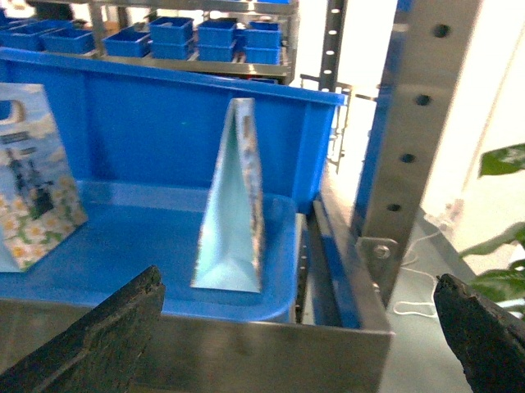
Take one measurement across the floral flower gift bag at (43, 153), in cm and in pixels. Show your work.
Physical size ~ 17.0 cm
Opposite edges: (43, 89), (43, 256)
Size in pixels = 256 - 89 = 167 px
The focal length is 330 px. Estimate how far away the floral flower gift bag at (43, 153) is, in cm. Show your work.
Depth = focal length * physical size / size in pixels = 330 * 17.0 / 167 = 33.6 cm
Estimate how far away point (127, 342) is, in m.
0.079
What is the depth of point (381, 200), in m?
0.306
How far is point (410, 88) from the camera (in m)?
0.258
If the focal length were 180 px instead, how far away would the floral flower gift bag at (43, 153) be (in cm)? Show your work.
Depth = focal length * physical size / size in pixels = 180 * 17.0 / 167 = 18.3 cm
